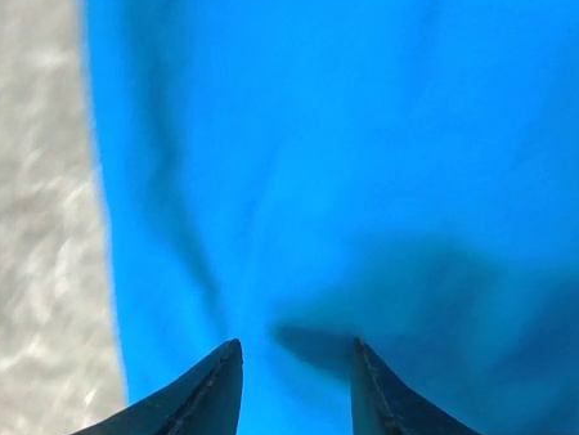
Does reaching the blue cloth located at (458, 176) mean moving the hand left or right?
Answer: Right
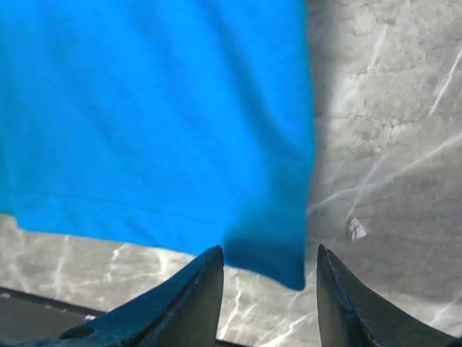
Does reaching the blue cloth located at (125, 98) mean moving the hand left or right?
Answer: Left
